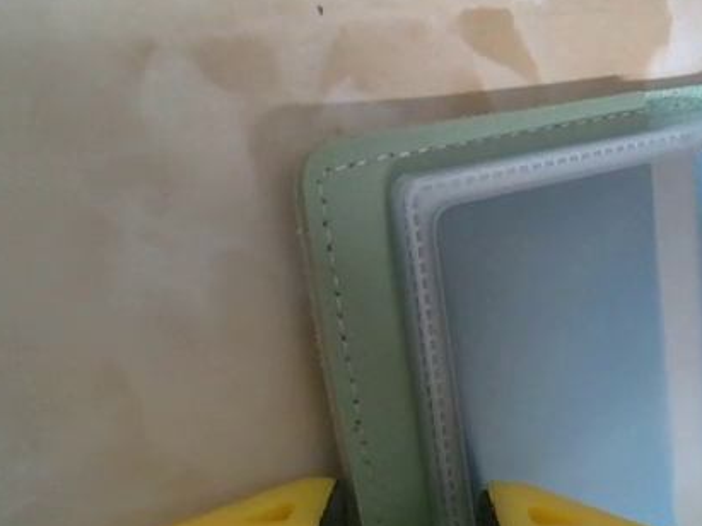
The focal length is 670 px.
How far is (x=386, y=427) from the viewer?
0.299ft

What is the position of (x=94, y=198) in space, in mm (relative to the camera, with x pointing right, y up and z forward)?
(-29, 7, 79)

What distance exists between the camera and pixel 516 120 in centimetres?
9.4

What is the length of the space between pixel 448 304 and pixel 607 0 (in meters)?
0.054

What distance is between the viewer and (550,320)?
9.7cm

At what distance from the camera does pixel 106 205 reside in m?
0.080

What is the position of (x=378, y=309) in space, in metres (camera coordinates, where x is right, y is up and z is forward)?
(0.004, -0.006, 0.089)

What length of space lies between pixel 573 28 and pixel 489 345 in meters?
0.050

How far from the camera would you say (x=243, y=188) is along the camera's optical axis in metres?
0.085

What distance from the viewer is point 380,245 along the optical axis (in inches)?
3.44

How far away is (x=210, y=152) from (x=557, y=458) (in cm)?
6.8

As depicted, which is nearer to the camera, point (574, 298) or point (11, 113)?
point (11, 113)

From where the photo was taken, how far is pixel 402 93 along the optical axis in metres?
0.091

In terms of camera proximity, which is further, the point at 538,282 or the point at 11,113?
the point at 538,282

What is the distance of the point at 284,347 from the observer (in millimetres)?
90

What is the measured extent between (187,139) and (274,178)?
0.011m

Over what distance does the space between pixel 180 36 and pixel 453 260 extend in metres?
0.044

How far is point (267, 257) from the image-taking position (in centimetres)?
8.7

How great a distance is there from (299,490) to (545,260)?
0.046 meters

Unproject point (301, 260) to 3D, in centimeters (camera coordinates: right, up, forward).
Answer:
(-0.6, 0.0, 8.9)
